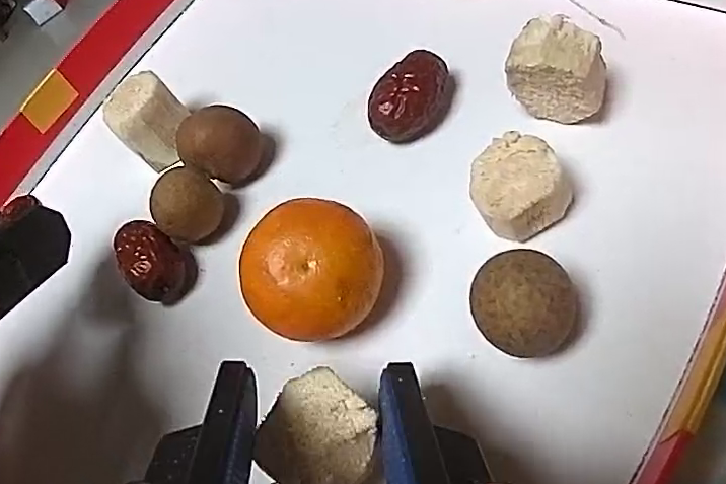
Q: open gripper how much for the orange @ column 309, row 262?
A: About 1.3 inches
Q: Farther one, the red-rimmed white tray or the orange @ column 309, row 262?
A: The red-rimmed white tray
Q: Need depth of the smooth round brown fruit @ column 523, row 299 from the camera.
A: About 4.6 inches
